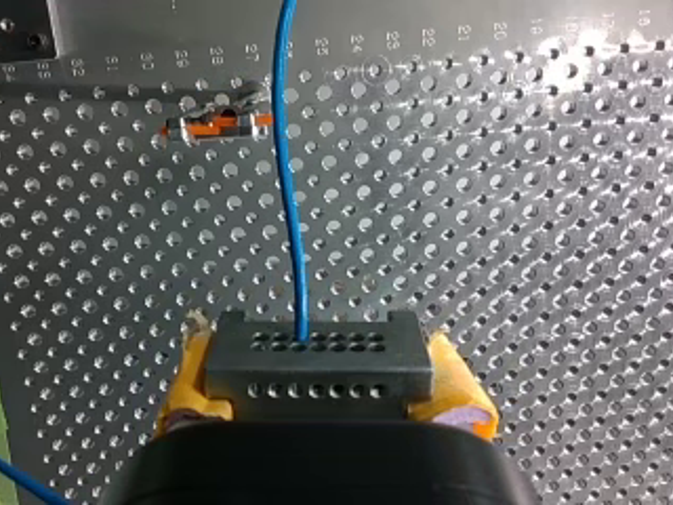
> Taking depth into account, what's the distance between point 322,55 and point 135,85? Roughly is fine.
11 cm
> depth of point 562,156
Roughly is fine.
39 cm
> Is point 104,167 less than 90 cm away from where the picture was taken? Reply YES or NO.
YES
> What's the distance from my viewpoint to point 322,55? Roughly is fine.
36 cm
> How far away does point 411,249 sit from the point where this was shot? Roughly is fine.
40 cm
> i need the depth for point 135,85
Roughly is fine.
36 cm
